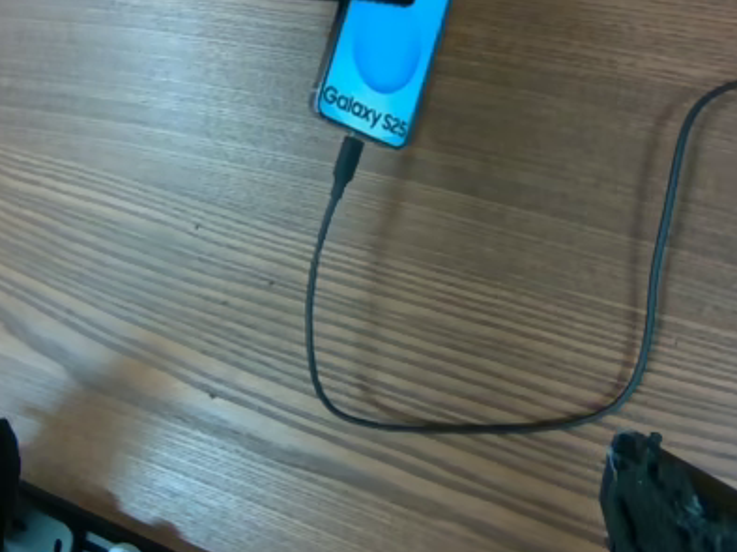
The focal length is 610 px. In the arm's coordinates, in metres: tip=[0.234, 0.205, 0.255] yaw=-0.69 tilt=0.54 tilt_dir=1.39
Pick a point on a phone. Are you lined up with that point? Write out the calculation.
Phone: pixel (386, 34)
Spot straight below the gripper: (444, 315)
Gap right in the picture: about -0.031 m
Gap up in the picture: about 0.162 m
Picture right, in the arm's axes = (cos(yaw), sin(yaw)) = (cos(-0.69), sin(-0.69)) = (0.771, -0.637)
Picture up, in the arm's axes = (-sin(yaw), cos(yaw)) = (0.637, 0.771)
Move = gap right * picture right + gap up * picture up = -0.031 * (0.771, -0.637) + 0.162 * (0.637, 0.771) = (0.079, 0.145) m
New position = tip + move = (0.234, 0.205) + (0.079, 0.145) = (0.313, 0.350) m
Length of the move = sqrt(0.079^2 + 0.145^2) = 0.165 m
Lined up (within 0.02 m)? 0.165 >= 0.02, so no
